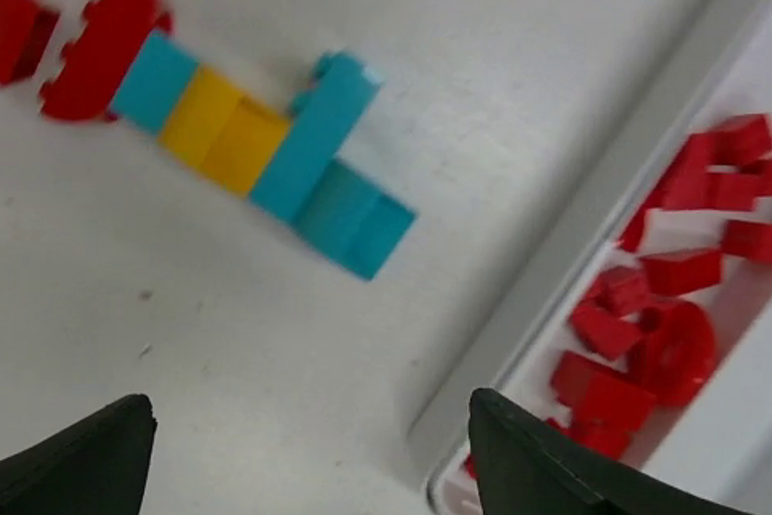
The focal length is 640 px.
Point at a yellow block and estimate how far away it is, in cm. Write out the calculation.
Location: (255, 130)
Endpoints: (222, 184), (268, 109)
Size in pixels = √((268 − 222)² + (184 − 109)²) = 88 px
Physical size ≈ 3.1 cm
Depth = focal length × physical size / size in pixels = 640 × 3.1 / 88 = 22.5 cm
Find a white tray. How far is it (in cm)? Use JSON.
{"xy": [763, 53], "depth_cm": 26.7}
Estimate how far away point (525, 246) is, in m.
0.291
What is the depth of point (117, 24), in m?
0.215
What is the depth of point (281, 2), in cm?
25.8
